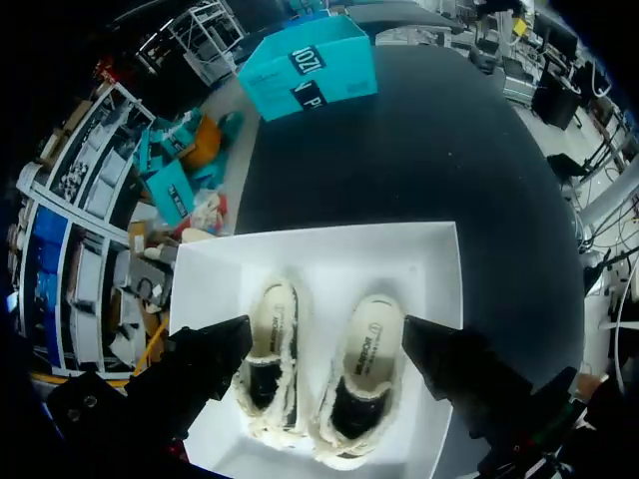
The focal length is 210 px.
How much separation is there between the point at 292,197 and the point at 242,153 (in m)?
1.50

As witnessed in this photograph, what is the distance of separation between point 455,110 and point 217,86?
3.96 metres

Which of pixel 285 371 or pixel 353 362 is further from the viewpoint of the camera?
pixel 353 362

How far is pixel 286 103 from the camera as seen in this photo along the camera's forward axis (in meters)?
0.41

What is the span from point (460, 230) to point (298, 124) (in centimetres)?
39.8

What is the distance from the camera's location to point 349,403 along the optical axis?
17.6 centimetres

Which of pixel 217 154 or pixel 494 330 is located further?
pixel 217 154

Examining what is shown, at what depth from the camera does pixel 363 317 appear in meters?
0.25

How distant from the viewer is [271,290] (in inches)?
11.48

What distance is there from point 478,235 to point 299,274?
282 mm

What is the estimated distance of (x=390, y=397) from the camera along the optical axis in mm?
171

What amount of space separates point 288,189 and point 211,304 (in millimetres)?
237

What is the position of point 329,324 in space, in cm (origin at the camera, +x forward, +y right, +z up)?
(28.0, 0.6, -10.9)

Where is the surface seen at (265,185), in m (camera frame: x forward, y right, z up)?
(0.389, -0.119, 0.119)

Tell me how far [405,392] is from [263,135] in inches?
22.84

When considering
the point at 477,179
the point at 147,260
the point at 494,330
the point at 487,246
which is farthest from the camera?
the point at 147,260

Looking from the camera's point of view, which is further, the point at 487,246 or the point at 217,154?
the point at 217,154

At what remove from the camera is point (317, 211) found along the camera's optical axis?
0.34 m

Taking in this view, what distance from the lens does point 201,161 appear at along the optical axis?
1.28 metres

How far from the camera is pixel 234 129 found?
1.67 metres

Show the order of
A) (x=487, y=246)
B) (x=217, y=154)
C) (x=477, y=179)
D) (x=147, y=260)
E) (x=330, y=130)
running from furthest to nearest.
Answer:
(x=217, y=154), (x=147, y=260), (x=330, y=130), (x=477, y=179), (x=487, y=246)

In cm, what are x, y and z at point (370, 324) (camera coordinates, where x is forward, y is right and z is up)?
(24.4, 5.5, -9.7)

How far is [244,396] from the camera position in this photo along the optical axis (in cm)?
20.1
